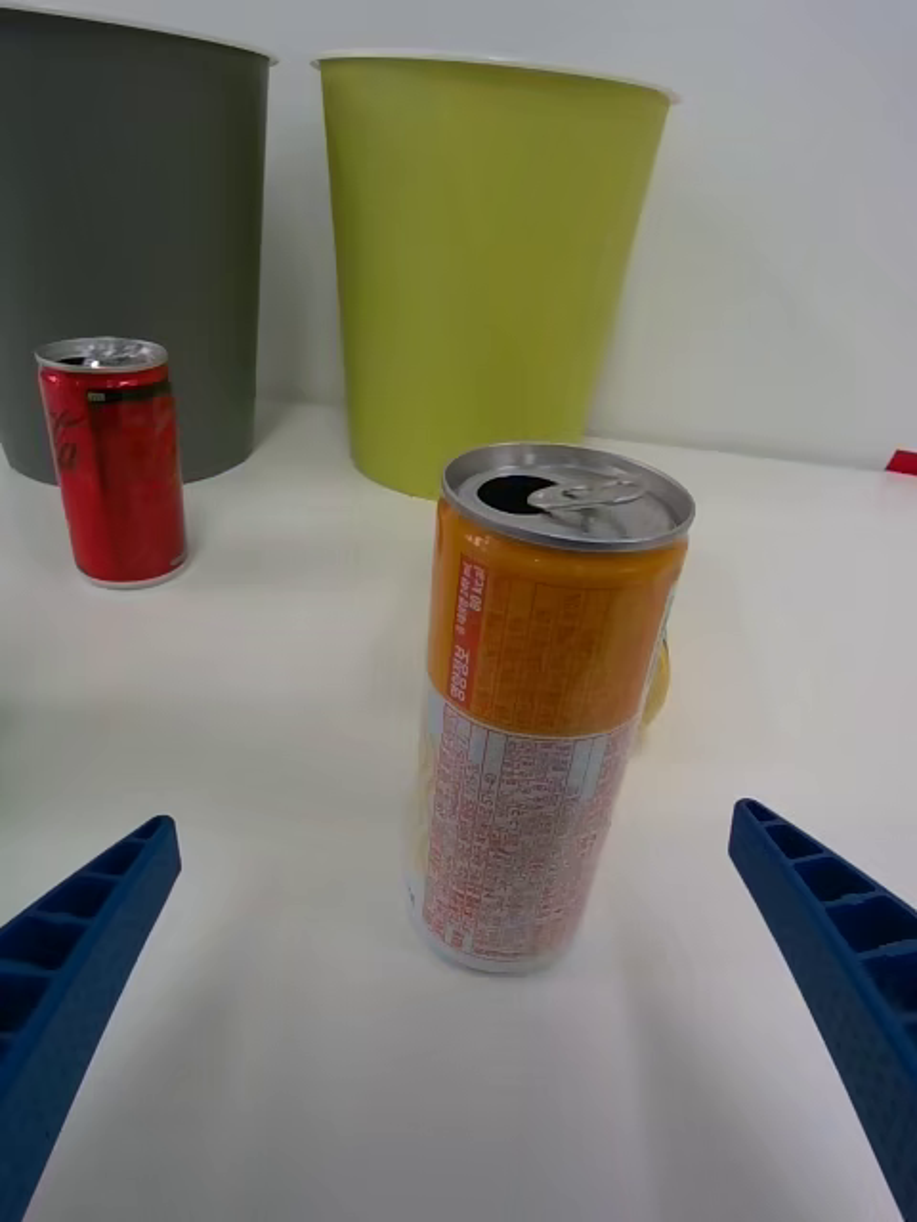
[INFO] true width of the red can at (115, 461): 2.1 inches
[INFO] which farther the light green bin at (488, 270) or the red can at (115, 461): The light green bin
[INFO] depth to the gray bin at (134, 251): 14.9 inches
